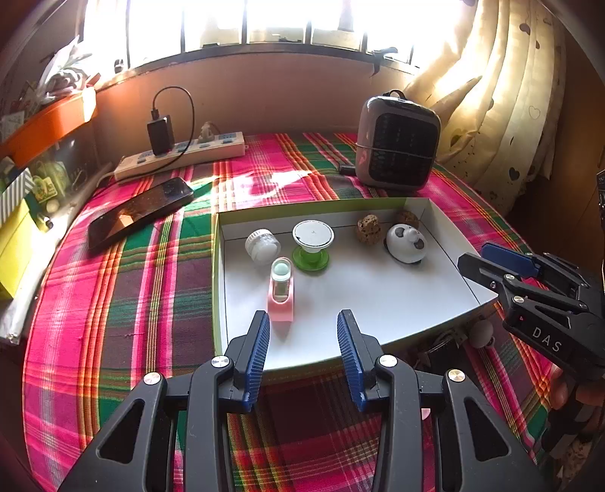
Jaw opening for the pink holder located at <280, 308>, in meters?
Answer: around 0.017 meters
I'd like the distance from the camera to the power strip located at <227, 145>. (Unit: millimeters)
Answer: around 349 millimeters
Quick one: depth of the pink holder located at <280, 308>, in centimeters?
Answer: around 15.5 centimeters
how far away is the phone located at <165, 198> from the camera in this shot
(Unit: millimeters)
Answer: around 256 millimeters
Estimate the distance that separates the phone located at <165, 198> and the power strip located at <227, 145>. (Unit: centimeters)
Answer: around 15.5 centimeters
